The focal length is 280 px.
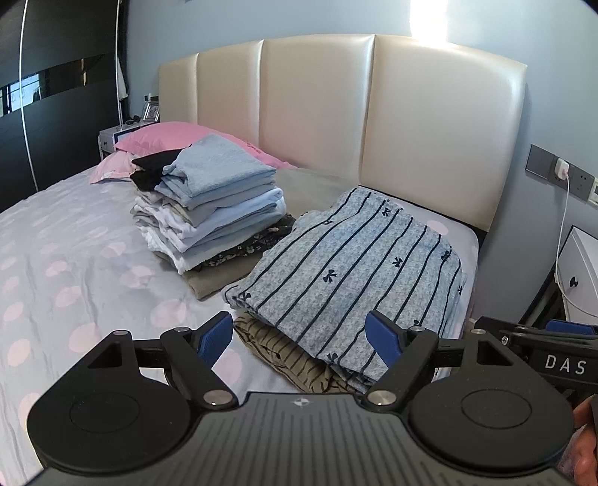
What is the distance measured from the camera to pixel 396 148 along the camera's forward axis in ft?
2.666

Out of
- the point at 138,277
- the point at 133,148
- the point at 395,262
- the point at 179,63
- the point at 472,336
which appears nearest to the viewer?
the point at 472,336

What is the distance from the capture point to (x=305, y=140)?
1.003 metres

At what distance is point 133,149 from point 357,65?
928 mm

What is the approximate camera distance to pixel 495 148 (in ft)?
2.030

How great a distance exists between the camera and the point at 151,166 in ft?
1.426

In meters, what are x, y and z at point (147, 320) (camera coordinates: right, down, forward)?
(-0.267, 0.125, 0.420)

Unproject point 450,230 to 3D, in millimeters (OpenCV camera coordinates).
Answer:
(433, -52, 737)

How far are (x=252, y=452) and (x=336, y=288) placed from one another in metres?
0.269

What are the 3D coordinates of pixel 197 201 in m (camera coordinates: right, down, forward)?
(-0.160, -0.071, 0.404)

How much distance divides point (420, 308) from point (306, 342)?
0.133m

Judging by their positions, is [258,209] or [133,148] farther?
[133,148]

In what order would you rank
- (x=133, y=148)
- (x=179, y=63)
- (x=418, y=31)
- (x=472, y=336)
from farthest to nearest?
(x=179, y=63), (x=133, y=148), (x=418, y=31), (x=472, y=336)

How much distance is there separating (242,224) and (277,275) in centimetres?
20.6

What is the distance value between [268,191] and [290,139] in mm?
623

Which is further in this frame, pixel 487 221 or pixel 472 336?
pixel 487 221

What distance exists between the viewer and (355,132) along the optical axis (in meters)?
0.872

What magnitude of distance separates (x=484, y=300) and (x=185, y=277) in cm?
103.8

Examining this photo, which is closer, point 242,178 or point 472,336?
point 472,336

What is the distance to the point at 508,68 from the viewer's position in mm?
483

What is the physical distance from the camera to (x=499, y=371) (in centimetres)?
6.2

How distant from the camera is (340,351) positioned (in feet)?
0.847

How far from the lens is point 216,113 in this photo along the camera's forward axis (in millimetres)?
1214
